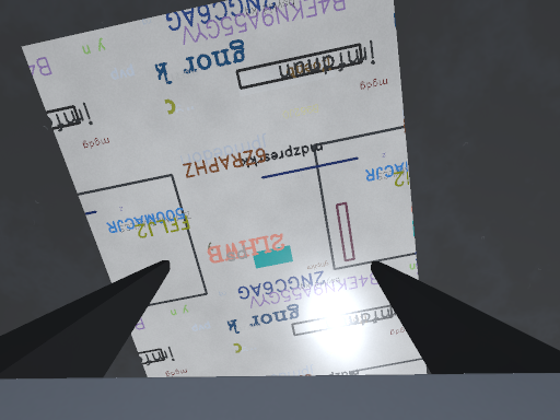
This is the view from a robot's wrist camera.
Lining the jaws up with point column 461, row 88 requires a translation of 10.1 centimeters to the right and 8.9 centimeters up.
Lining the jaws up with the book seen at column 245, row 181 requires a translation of 1.3 centimeters to the left and 4.1 centimeters up.
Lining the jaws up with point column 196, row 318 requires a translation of 4.4 centimeters to the left and 3.9 centimeters down.
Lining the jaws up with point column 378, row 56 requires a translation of 5.1 centimeters to the right and 9.9 centimeters up.
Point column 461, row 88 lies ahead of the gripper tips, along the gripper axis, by 2.4 centimeters.
